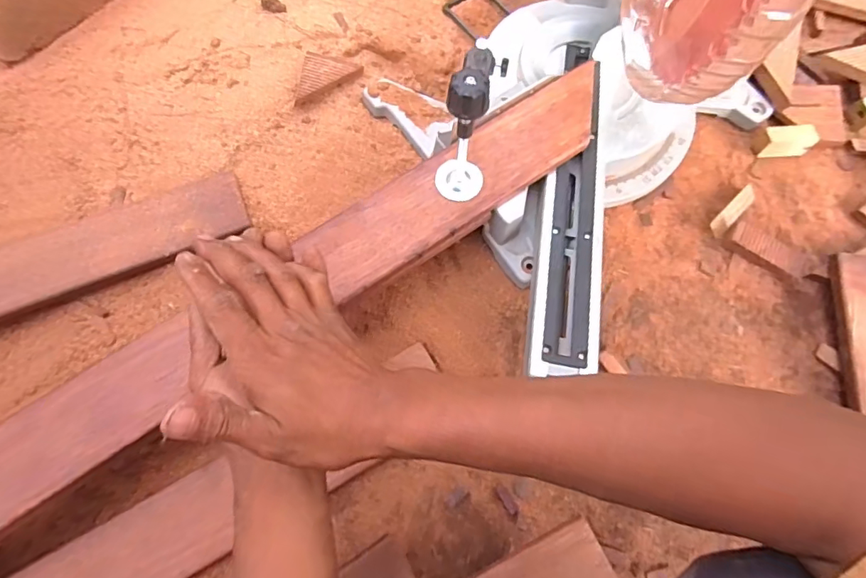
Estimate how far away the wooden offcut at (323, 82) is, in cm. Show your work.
Endpoints: (300, 72), (362, 72)
True span ≈ 8.7 cm
Span in pixels = 362 − 300 = 62 px
Focal length ≈ 510 px
Distance = focal length × true span ÷ span in pixels = 510 × 8.7 ÷ 62 = 71.6 cm
